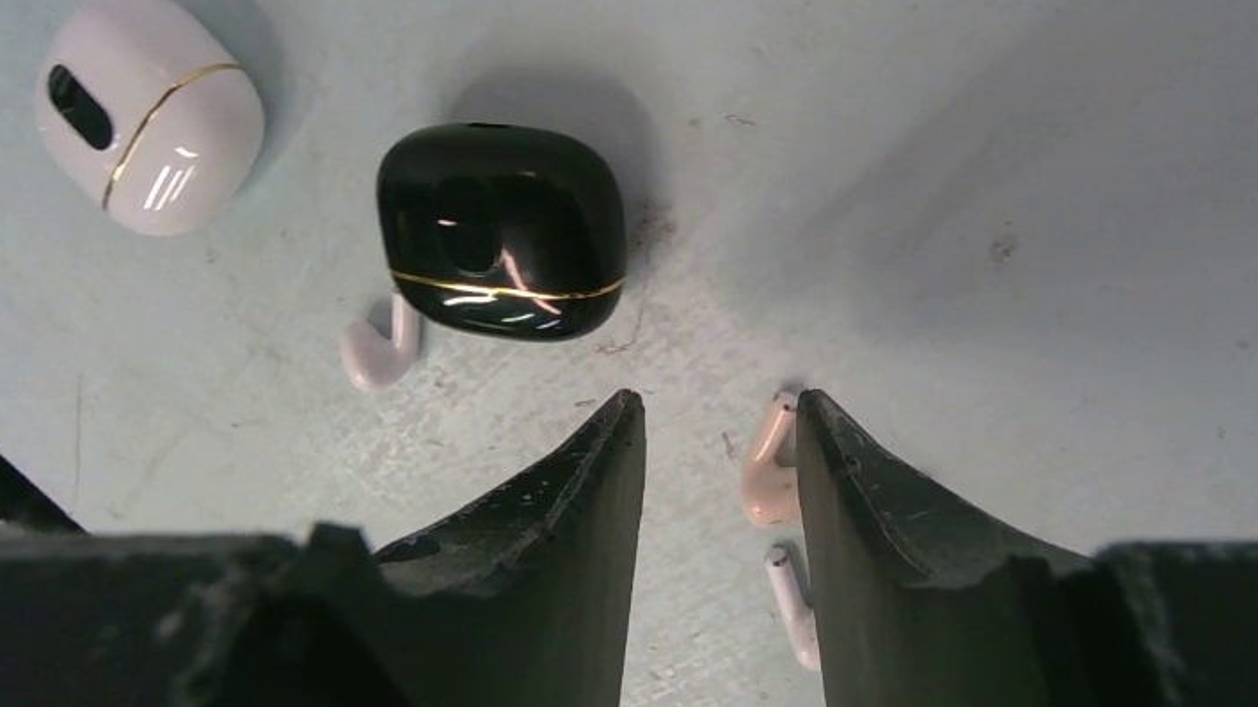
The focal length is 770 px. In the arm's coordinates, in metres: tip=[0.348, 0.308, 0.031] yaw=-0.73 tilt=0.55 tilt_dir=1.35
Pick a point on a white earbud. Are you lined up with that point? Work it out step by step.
White earbud: at (793, 604)
Spot straight below the gripper: (748, 352)
Error right in the image ≈ 0.013 m
Error up in the image ≈ -0.067 m
Image right, in the arm's axes = (cos(yaw), sin(yaw)) = (cos(-0.73), sin(-0.73)) = (0.745, -0.667)
Image up, in the arm's axes = (-sin(yaw), cos(yaw)) = (0.667, 0.745)
Move = error right × image right + error up × image up = 0.013 × (0.745, -0.667) + (-0.067) × (0.667, 0.745) = (-0.035, -0.059) m
Goal = tip + move = (0.348, 0.308) + (-0.035, -0.059) = (0.313, 0.249) m
Length of the move = √((-0.035)² + (-0.059)²) = 0.069 m
Lined up (within 0.02 m)? 0.069 ≥ 0.02, so no
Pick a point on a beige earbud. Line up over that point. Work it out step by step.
Beige earbud: at (768, 460)
Spot straight below the gripper: (748, 352)
Error right in the image ≈ 0.005 m
Error up in the image ≈ -0.028 m
Image right, in the arm's axes = (cos(yaw), sin(yaw)) = (cos(-0.73), sin(-0.73)) = (0.745, -0.667)
Image up, in the arm's axes = (-sin(yaw), cos(yaw)) = (0.667, 0.745)
Move = error right × image right + error up × image up = 0.005 × (0.745, -0.667) + (-0.028) × (0.667, 0.745) = (-0.015, -0.024) m
Goal = tip + move = (0.348, 0.308) + (-0.015, -0.024) = (0.333, 0.284) m
Length of the move = √((-0.015)² + (-0.024)²) = 0.028 m
Lined up before the move (within 0.02 m)? 0.028 ≥ 0.02, so no
